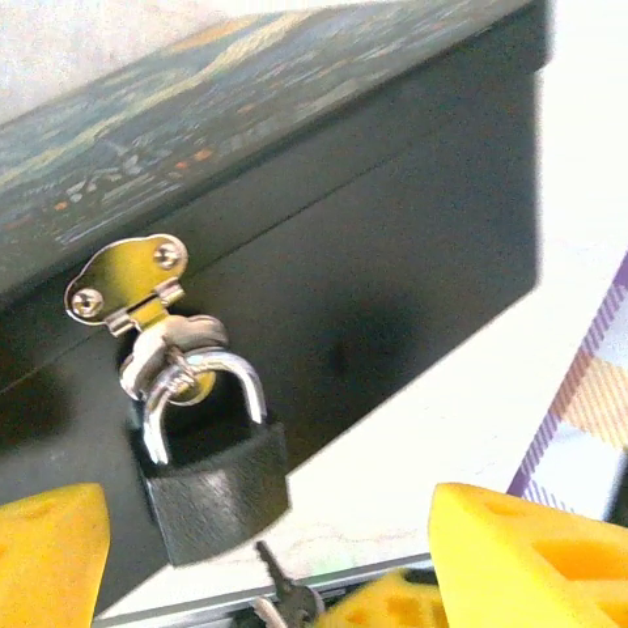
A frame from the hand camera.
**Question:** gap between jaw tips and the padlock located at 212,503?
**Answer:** 24 mm

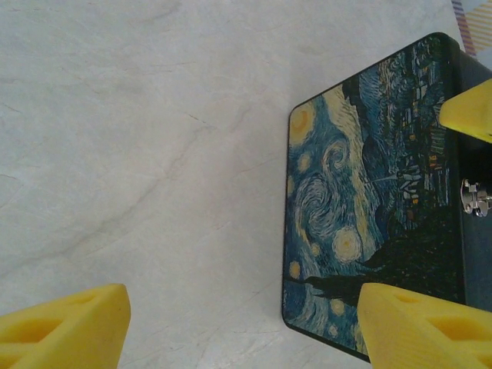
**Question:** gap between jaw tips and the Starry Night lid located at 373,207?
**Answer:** 179 mm

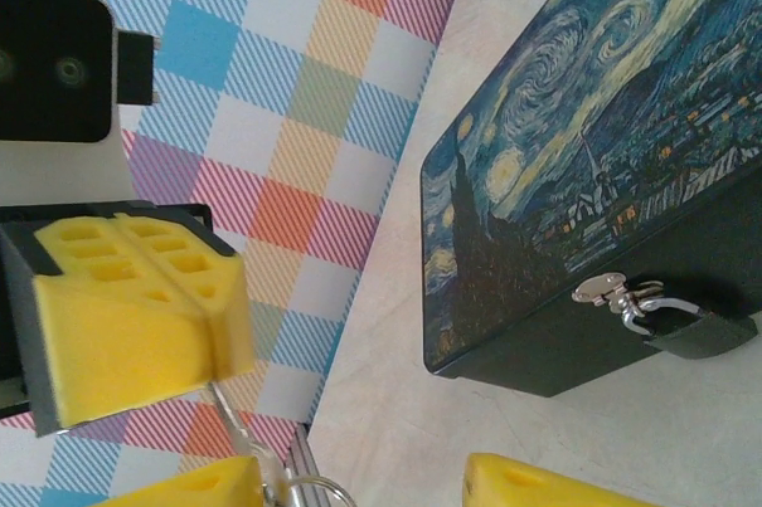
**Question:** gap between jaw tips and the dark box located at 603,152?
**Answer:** 177 mm

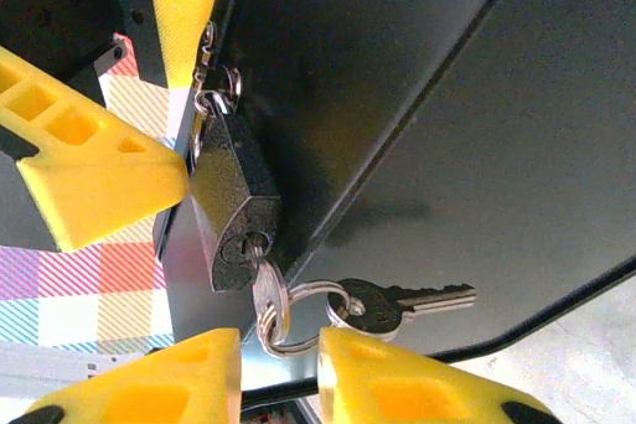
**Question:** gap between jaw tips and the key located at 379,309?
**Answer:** 29 mm

